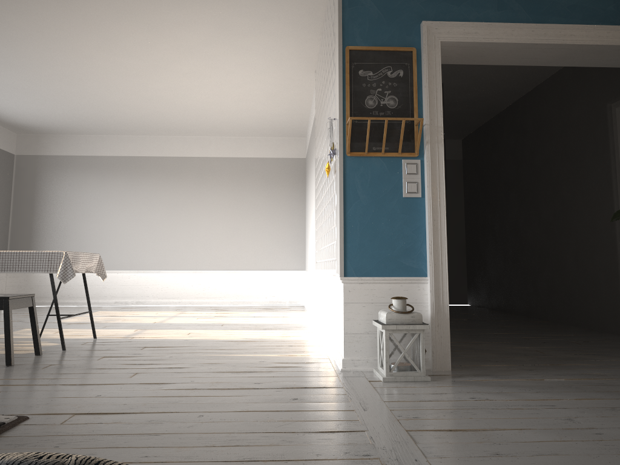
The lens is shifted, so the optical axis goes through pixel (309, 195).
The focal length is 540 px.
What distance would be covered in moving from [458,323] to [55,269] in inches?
173

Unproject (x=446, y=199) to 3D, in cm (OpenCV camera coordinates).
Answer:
(249, 7, 976)

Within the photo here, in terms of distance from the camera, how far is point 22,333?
5.36 metres

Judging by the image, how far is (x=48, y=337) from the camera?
504 cm

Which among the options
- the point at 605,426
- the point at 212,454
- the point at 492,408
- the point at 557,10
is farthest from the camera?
the point at 557,10

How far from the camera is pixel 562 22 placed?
3.83m

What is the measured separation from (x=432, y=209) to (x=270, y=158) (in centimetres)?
637

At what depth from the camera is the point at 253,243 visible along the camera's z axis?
9.48 metres

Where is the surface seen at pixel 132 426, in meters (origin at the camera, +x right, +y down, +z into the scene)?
(-0.74, 0.96, 2.23)

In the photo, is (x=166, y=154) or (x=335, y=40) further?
(x=166, y=154)

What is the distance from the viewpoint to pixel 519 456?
189 cm

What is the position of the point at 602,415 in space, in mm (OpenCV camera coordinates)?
(1313, 987, 2407)

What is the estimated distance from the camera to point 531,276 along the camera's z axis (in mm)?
7067

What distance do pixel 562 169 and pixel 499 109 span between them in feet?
6.42

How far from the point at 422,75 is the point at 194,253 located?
6.63 m

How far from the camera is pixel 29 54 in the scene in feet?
19.5

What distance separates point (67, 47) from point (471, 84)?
15.9 ft

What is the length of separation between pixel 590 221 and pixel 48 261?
529cm

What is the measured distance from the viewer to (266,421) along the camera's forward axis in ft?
7.60

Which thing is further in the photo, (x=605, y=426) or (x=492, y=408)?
(x=492, y=408)

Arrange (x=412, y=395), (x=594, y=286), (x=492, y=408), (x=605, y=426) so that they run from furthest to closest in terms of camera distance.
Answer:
(x=594, y=286) > (x=412, y=395) > (x=492, y=408) > (x=605, y=426)

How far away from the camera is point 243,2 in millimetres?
4781

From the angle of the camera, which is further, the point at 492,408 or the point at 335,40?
the point at 335,40
